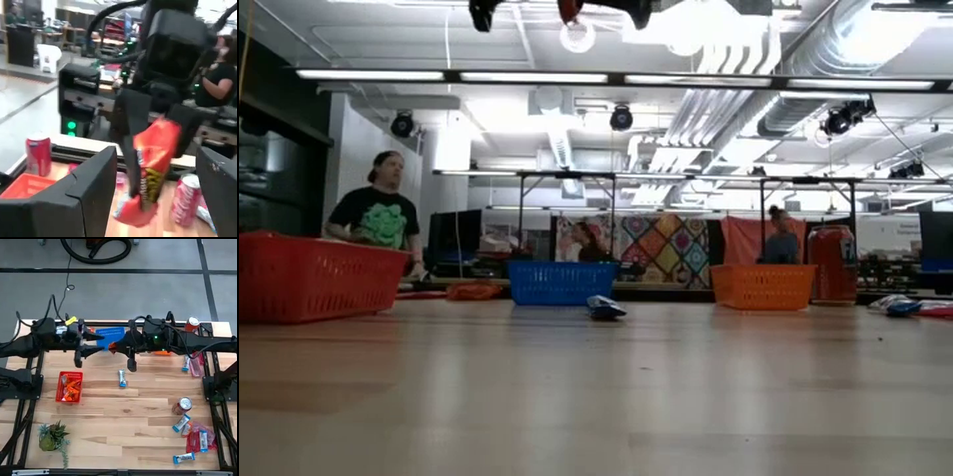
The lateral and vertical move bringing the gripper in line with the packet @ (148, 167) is 5 mm left and 15 mm down.
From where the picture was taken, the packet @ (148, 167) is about 127 mm away.
